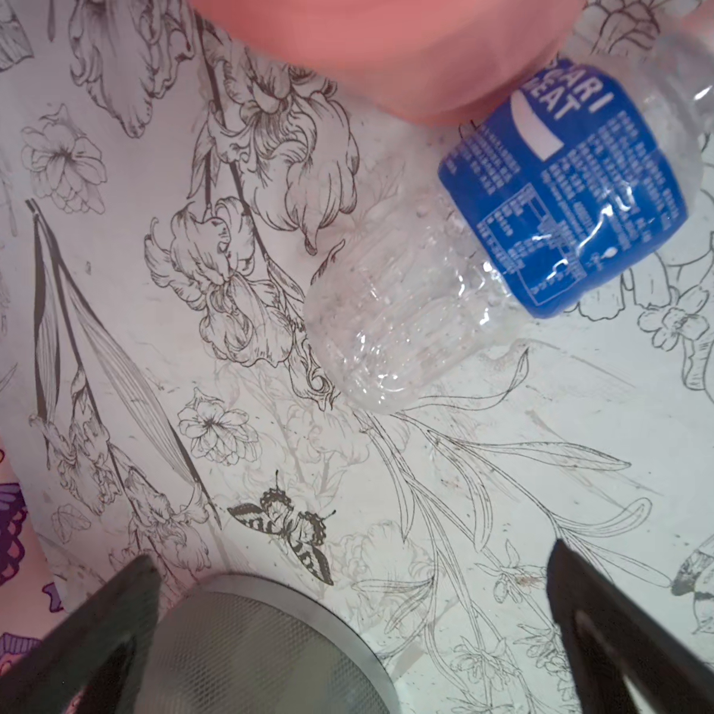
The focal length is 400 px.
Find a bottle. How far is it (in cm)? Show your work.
Location: (572, 182)
Endpoints: (505, 102), (637, 260)
Size in pixels = √((637 − 505)² + (260 − 102)²) = 206 px
True size ≈ 5.9 cm
Distance from the camera = focal length × true size ÷ size in pixels = 400 × 5.9 ÷ 206 = 11.5 cm
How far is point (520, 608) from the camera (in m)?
0.24
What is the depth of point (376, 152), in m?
0.18
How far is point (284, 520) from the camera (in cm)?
28.6
